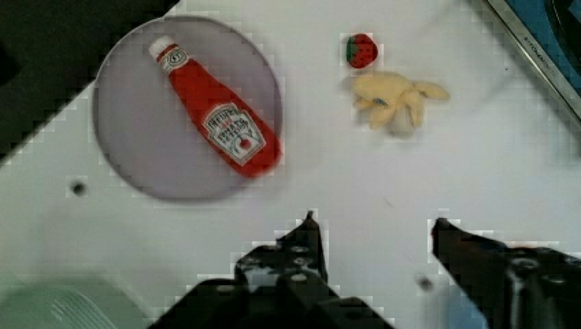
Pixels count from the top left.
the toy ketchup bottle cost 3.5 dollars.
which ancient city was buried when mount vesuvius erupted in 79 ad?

pompeii was buried by that eruption.

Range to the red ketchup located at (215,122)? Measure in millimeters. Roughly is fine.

492 mm.

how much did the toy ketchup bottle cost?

it cost 3.5 dollars.

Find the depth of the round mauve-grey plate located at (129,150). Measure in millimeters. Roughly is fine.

538 mm.

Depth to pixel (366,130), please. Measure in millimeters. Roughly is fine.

560 mm.

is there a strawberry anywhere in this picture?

yes, there's a small red strawberry in view.

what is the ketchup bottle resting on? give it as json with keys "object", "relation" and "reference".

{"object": "ketchup bottle", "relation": "on", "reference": "round plate"}

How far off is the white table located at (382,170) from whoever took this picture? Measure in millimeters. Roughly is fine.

560 mm.

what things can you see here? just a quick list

ketchup bottle, plate, strawberry, pale yellow toy, gripper, table

